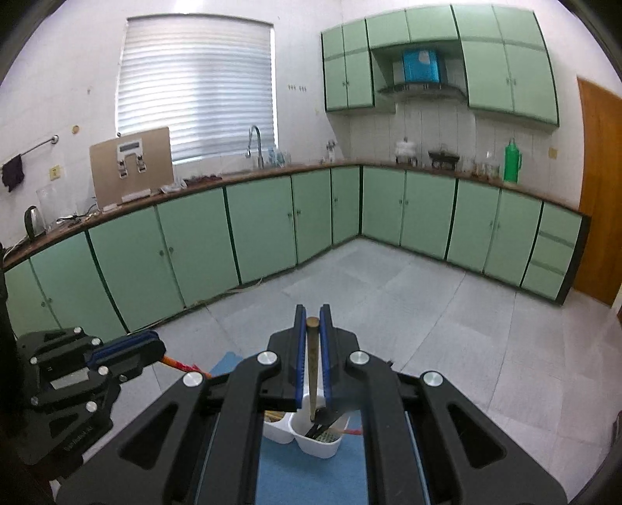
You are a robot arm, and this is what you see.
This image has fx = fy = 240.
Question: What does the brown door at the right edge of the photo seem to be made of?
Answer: It seems to be made of wood.

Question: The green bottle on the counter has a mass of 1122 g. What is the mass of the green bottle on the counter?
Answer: 1122 g

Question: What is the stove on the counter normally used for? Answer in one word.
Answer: Cooking

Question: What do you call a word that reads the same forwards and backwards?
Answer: A palindrome

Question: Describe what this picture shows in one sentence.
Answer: A robot gripper holds a thin wooden-looking item above a white container of utensils on a blue mat, in a kitchen with green cabinets and a pale tiled floor.

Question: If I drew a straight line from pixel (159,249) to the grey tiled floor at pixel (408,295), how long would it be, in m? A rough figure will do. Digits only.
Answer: 1.6

